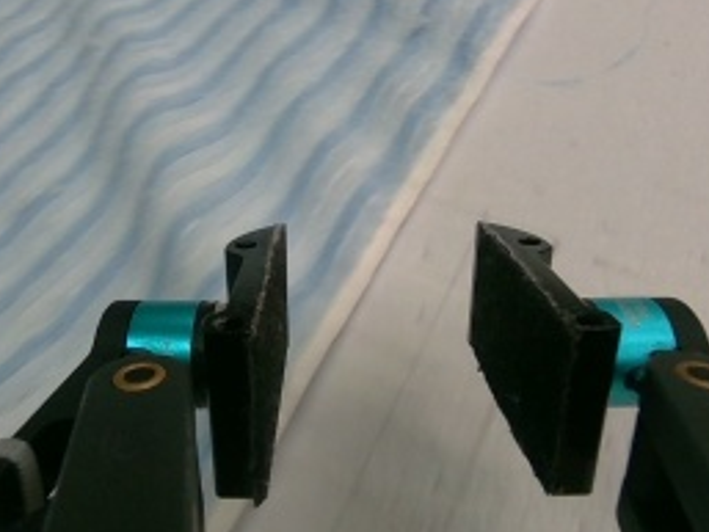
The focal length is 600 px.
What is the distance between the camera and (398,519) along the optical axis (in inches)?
4.85

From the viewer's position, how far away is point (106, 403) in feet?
0.206

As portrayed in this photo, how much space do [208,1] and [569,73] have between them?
0.144m

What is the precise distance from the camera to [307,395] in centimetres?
14.0

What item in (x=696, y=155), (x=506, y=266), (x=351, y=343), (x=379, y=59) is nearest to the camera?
(x=506, y=266)

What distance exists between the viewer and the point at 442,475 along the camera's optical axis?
0.128 m

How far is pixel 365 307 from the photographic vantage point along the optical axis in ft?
0.501

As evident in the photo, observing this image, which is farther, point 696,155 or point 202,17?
point 202,17

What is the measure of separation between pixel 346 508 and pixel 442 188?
3.61 inches

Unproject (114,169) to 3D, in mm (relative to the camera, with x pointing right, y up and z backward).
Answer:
(-75, 30, -182)

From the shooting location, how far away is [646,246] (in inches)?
6.25

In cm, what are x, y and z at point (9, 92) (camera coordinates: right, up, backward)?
(-12.7, 6.4, -21.1)

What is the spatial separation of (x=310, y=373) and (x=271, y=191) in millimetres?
60

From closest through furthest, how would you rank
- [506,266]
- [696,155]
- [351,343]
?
[506,266] → [351,343] → [696,155]

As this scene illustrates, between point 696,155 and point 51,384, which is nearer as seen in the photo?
point 51,384

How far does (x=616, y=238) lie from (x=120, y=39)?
0.630ft

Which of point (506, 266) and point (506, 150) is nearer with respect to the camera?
point (506, 266)

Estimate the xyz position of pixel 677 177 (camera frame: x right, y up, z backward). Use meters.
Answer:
(0.090, 0.025, -0.172)

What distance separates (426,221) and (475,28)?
9.3 centimetres

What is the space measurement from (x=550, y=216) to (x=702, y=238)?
3.8 cm

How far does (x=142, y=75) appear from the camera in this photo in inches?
8.40

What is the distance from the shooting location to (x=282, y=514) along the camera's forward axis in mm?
125

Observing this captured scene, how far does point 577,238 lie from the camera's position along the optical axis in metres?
0.161
